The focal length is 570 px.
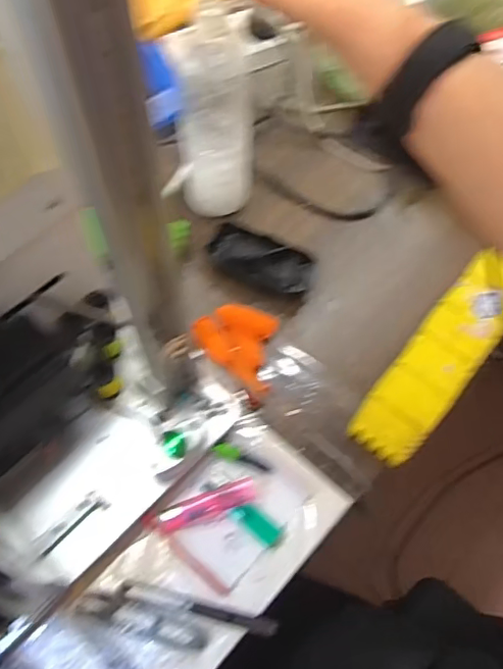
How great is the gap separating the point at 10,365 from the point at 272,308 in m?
0.258

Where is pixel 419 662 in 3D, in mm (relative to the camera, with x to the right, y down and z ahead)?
(161, 313, 525)

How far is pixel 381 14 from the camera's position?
31.5cm

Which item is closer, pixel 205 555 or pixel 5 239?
pixel 5 239

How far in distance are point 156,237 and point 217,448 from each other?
0.237 m

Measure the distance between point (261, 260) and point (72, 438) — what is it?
251 millimetres

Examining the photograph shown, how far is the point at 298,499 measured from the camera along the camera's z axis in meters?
0.490

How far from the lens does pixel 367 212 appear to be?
0.639 m

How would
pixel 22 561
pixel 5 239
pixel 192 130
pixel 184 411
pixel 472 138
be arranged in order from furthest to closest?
1. pixel 192 130
2. pixel 184 411
3. pixel 22 561
4. pixel 5 239
5. pixel 472 138

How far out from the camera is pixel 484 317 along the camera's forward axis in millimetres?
554

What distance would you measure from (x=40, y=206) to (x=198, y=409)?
0.224 m

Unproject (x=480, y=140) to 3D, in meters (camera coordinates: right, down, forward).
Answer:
(0.117, -0.099, 0.299)

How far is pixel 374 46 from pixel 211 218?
0.345m

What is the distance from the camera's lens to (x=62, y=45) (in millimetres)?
210

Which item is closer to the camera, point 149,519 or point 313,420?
point 149,519

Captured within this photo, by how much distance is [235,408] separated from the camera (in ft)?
1.687

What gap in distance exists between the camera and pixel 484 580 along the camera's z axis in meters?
1.081

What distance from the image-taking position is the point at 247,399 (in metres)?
0.522

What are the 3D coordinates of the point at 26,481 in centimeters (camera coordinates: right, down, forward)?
(-19.3, 12.7, 48.9)

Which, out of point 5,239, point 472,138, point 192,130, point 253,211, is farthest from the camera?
point 253,211

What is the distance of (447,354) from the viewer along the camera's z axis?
546 mm

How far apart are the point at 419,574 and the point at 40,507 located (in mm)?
887

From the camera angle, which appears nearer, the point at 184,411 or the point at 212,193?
the point at 184,411
